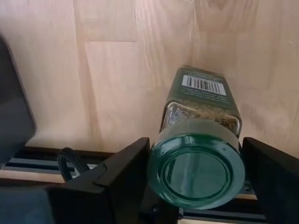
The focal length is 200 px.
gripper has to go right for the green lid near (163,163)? No
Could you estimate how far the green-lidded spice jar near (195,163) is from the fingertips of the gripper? 2.5 cm
